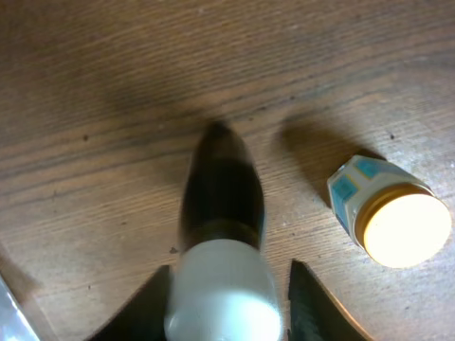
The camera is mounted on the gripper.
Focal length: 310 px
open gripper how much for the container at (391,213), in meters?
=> Around 0.041 m
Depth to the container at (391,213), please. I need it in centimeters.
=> Around 13.4 cm
